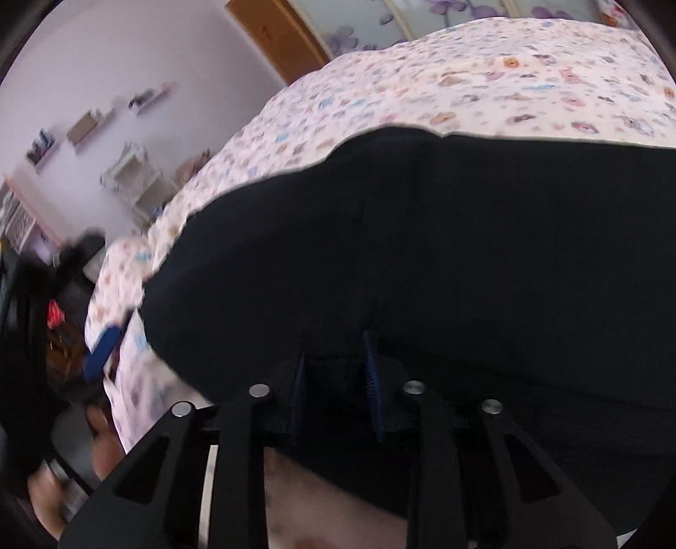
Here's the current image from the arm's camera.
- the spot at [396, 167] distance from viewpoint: 5.3 inches
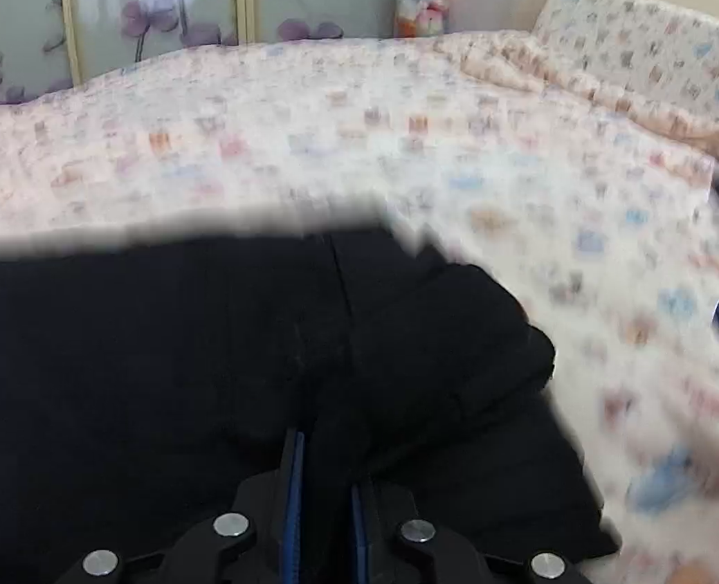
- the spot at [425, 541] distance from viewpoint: 2.7 inches
